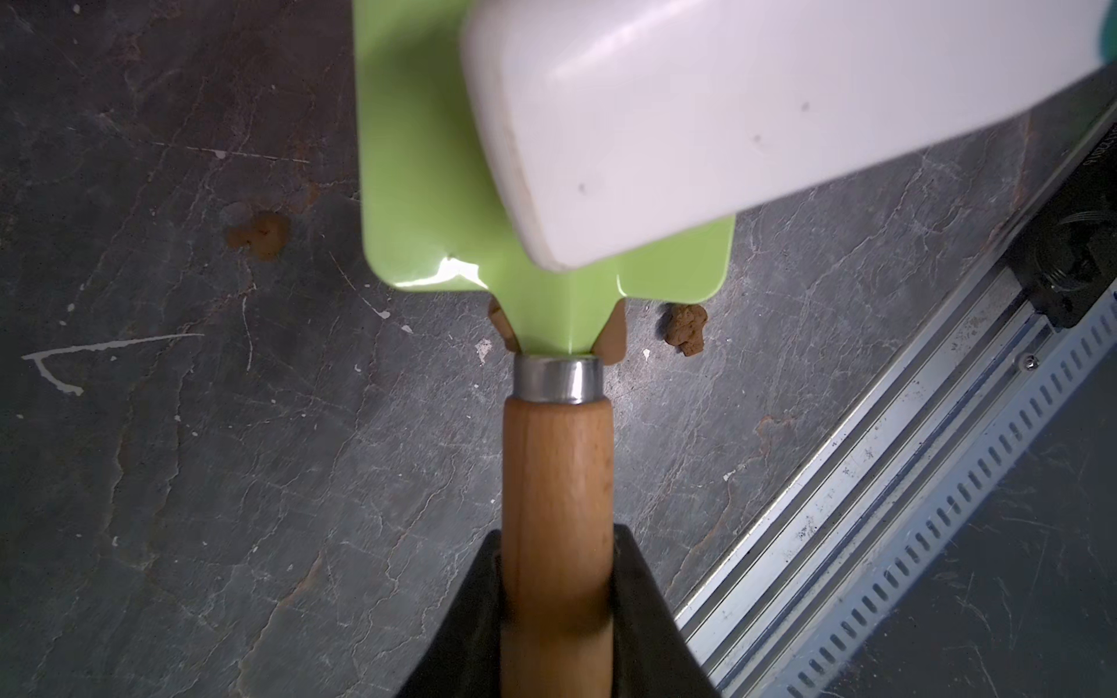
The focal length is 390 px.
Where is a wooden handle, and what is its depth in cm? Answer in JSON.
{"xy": [556, 539], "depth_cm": 6.7}
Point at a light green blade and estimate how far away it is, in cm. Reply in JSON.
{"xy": [440, 236], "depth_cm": 6.7}
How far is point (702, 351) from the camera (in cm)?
22.5
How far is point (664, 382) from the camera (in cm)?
22.3
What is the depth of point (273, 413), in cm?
18.9
